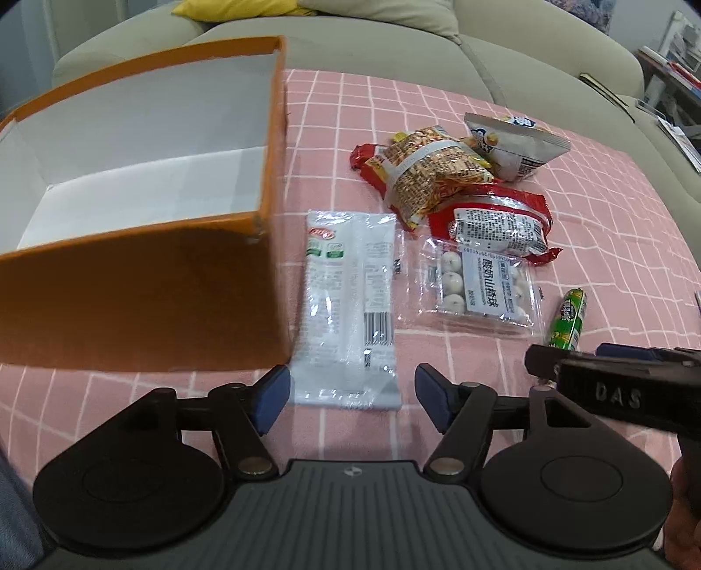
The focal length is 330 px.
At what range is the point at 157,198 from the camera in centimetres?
23.5

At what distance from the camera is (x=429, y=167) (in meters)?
0.218

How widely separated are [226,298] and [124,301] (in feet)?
0.136

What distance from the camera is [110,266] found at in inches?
3.32

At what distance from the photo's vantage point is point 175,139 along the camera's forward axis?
0.247 metres

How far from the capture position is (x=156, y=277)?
94 mm

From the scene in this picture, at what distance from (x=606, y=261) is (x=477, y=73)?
1.721 feet

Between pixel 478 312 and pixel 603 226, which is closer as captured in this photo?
pixel 478 312

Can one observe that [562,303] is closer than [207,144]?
Yes

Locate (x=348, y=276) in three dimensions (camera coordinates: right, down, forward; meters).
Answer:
(-0.002, -0.011, 0.203)

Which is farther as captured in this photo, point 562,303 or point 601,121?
point 601,121

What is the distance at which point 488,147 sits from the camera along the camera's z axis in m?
0.266

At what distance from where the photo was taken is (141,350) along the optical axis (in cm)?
13.9

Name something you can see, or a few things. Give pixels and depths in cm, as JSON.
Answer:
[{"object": "grey bag", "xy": [517, 145], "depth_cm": 25.2}, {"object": "long white packet", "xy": [345, 302], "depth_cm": 19.3}, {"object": "empty orange box", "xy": [145, 280], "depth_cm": 9.4}, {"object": "pink checked tablecloth", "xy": [591, 210], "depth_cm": 30.4}, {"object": "red packet", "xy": [495, 223], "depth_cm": 23.2}, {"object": "orange snack bag", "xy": [430, 171], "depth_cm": 21.8}]

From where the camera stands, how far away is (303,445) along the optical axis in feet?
0.517

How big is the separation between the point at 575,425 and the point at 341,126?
1.100ft

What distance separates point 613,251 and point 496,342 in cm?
21.7

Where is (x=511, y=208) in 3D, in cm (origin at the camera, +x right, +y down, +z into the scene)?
(13.0, -6.9, 23.8)
